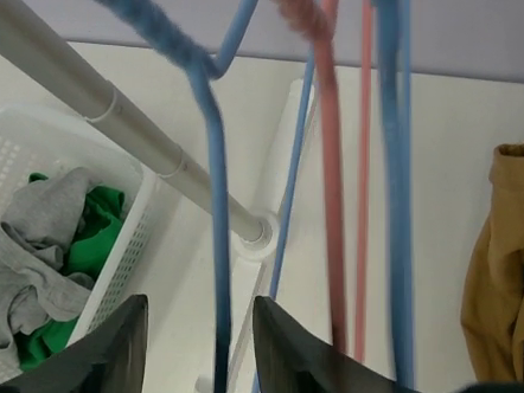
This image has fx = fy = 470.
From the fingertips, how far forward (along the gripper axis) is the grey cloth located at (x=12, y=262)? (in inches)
~8.6 inches.
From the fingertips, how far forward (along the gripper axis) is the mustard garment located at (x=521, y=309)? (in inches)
~4.5 inches.
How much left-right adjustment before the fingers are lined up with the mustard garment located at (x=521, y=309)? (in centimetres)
Right 25.4 centimetres.
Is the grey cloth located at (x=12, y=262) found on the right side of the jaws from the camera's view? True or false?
False.
